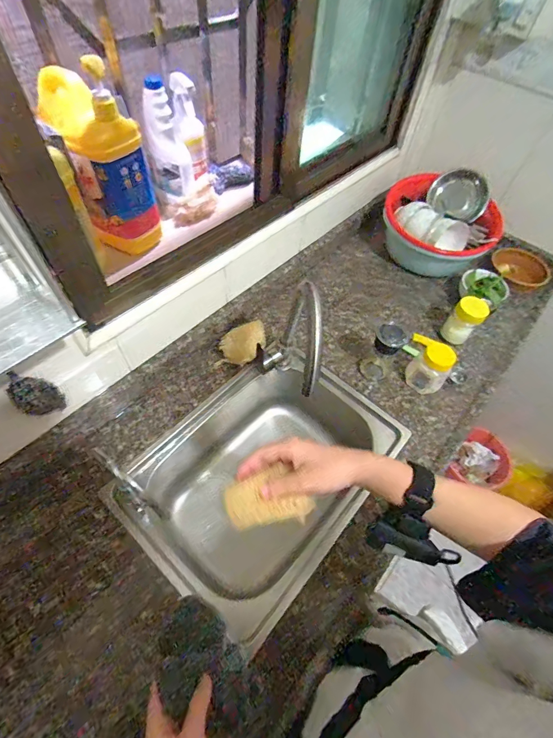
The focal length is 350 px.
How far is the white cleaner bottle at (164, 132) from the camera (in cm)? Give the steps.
Edge pixels: (151, 75), (178, 199)
Real size ≈ 25.1 cm
Size in the image = sqrt((178 - 151)^2 + (199 - 75)^2) = 127 px
Depth = focal length * real size / size in the image = 350 * 25.1 / 127 = 69.2 cm
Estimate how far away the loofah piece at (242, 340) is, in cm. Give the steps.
Edge pixels: (219, 350), (264, 326)
Real size ≈ 10.7 cm
Size in the image = sqrt((264 - 219)^2 + (350 - 326)^2) = 51 px
Depth = focal length * real size / size in the image = 350 * 10.7 / 51 = 73.4 cm
